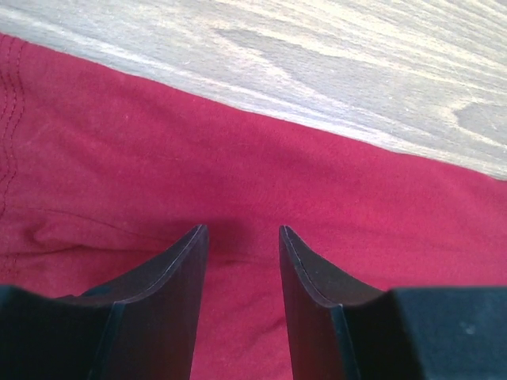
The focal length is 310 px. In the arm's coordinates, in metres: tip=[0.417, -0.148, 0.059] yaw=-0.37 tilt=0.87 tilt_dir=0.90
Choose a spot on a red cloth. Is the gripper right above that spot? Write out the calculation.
Red cloth: pixel (116, 160)
Spot straight below the gripper: (225, 223)
Offset right in the picture ~ -0.058 m
Offset up in the picture ~ 0.036 m
Picture right, in the arm's axes = (cos(yaw), sin(yaw)) = (cos(-0.37), sin(-0.37)) = (0.932, -0.362)
Picture up, in the arm's axes = (-sin(yaw), cos(yaw)) = (0.362, 0.932)
Move = offset right * picture right + offset up * picture up = -0.058 * (0.932, -0.362) + 0.036 * (0.362, 0.932) = (-0.041, 0.055) m
Goal = tip + move = (0.417, -0.148) + (-0.041, 0.055) = (0.376, -0.093) m
Length of the move = sqrt((-0.041)**2 + 0.055**2) = 0.069 m
Lined up (within 0.02 m)? 0.069 >= 0.02, so no
